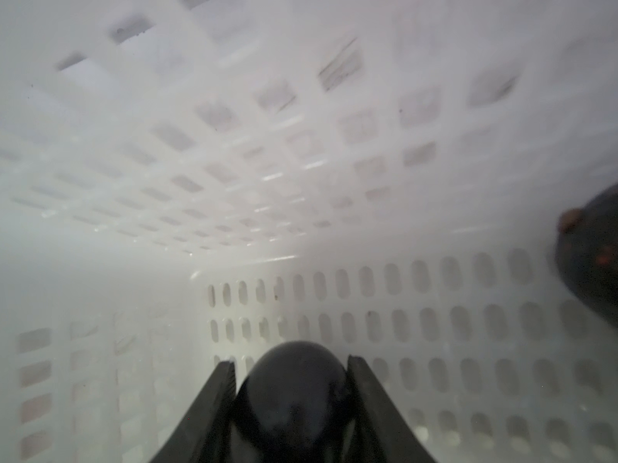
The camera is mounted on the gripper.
[request] How far is the spot at x=19, y=137 from where the picture was taken?
[A] 89 millimeters
[B] 146 millimeters
[C] 54 millimeters
[D] 240 millimeters
[reply] [C]
[request] depth of the spot at x=496, y=216
[A] 90 millimeters
[B] 55 millimeters
[reply] [A]
[request] Roughly how far is the spot at x=496, y=216 from the spot at x=52, y=33 in the actual scene?
[A] 475 millimeters
[B] 119 millimeters
[C] 299 millimeters
[D] 188 millimeters
[reply] [B]
[request] Tell me how far into the scene the spot at x=52, y=33 sits, measured from the camera.
[A] 20 millimeters
[B] 38 millimeters
[reply] [B]
[request] What is the distance between the camera and the spot at x=429, y=107?
[A] 33 millimeters
[B] 95 millimeters
[C] 56 millimeters
[D] 162 millimeters
[reply] [C]
[request] Calculate the distance from the spot at x=87, y=234 to the spot at x=17, y=372.
[A] 84 millimeters
[B] 45 millimeters
[reply] [B]
[request] does the spot at x=17, y=372 exceed 32 millimeters in distance from the camera
[A] No
[B] Yes
[reply] [B]
